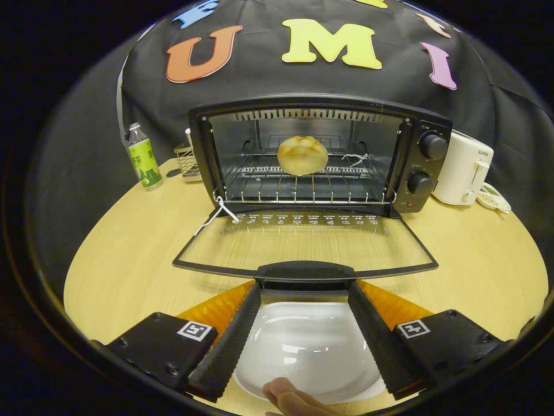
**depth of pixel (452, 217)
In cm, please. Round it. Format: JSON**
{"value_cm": 25}

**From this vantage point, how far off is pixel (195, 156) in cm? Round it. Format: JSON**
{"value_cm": 23}

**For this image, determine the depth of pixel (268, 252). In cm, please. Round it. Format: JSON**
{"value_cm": 23}

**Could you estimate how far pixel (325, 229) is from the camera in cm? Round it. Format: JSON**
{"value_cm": 26}

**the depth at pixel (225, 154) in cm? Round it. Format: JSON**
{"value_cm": 26}

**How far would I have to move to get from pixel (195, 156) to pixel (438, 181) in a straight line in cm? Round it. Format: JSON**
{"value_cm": 42}

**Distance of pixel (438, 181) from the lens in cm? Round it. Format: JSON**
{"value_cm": 26}

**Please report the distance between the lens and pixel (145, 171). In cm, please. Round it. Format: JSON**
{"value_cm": 38}

